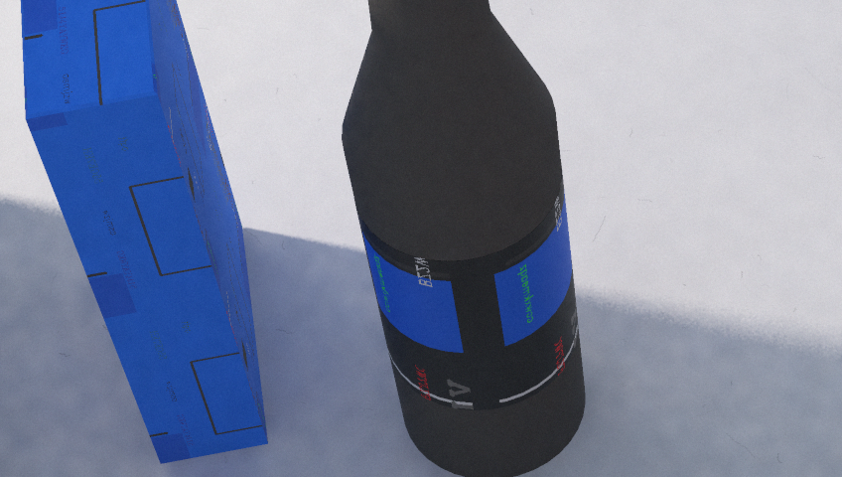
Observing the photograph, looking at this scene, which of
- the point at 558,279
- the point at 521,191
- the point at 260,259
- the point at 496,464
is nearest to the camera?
the point at 521,191

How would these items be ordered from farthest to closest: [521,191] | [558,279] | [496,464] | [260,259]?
[260,259] → [496,464] → [558,279] → [521,191]

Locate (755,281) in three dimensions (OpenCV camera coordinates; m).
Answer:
(0.112, 0.014, 0.738)

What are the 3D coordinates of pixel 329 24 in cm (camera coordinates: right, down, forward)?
(-3.5, -8.1, 83.5)

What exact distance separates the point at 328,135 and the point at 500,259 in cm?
19.8

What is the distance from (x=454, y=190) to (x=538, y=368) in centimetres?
9.3

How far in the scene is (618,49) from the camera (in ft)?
2.66

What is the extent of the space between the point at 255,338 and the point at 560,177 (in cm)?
16.5

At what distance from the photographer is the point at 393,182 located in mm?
595

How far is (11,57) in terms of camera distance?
0.84m

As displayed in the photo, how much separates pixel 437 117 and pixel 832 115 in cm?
24.4

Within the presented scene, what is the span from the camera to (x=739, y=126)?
780mm

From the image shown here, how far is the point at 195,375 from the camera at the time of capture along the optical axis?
68.5 centimetres

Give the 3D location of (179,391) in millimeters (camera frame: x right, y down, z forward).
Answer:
(-76, 48, 690)

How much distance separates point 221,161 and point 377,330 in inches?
3.05

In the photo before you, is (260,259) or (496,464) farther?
(260,259)

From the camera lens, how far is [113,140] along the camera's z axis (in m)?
0.60

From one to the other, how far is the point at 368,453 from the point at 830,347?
0.506 feet

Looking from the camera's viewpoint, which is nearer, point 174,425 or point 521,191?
point 521,191

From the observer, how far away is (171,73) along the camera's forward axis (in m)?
0.63

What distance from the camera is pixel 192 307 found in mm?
659

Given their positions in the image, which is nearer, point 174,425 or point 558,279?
point 558,279

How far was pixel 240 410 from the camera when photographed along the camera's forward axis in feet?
2.31
